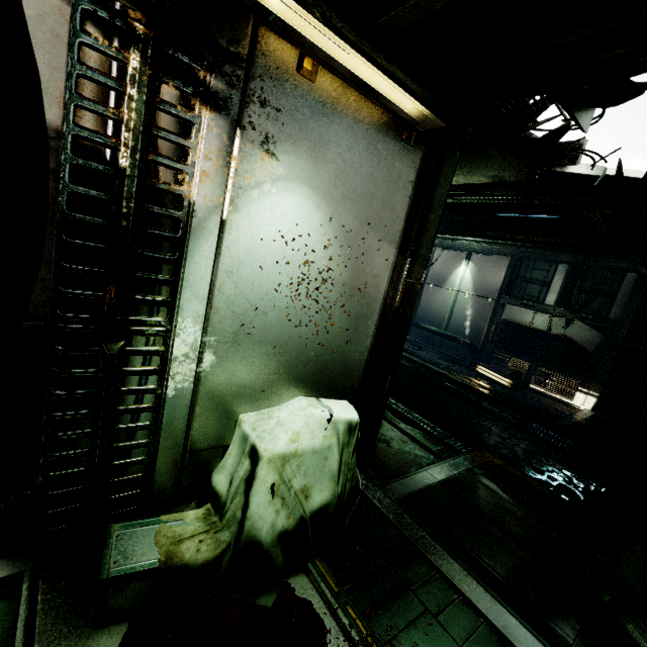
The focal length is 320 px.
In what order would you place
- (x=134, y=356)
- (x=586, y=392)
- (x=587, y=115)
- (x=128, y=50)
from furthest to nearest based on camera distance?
1. (x=586, y=392)
2. (x=587, y=115)
3. (x=134, y=356)
4. (x=128, y=50)

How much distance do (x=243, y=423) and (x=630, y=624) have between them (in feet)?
11.9

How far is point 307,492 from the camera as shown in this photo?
6.59 feet

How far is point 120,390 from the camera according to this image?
1.89m

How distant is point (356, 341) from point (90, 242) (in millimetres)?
2047

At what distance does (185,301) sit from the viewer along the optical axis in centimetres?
192

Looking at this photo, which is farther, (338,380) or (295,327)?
(338,380)

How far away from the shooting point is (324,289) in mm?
2543

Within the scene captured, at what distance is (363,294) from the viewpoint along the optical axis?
281 cm

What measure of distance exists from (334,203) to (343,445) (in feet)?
5.58

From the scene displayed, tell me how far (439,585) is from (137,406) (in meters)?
2.33

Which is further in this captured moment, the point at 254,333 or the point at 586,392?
the point at 586,392

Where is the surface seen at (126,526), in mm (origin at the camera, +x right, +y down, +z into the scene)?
(-1074, 1107, 1768)

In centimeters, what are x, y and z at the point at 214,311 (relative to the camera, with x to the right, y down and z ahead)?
(-70, -7, 208)

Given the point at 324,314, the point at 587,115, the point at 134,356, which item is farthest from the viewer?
the point at 587,115

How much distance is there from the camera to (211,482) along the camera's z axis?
2033mm

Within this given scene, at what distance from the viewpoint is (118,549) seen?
64.4 inches

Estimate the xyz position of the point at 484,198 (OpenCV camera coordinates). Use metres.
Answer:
(2.88, -2.23, 5.79)

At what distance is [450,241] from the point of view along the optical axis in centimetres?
1209

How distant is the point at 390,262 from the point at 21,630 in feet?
10.3

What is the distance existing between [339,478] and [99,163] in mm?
2244

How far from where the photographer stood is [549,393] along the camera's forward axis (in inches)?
436

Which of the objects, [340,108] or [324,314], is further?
[324,314]
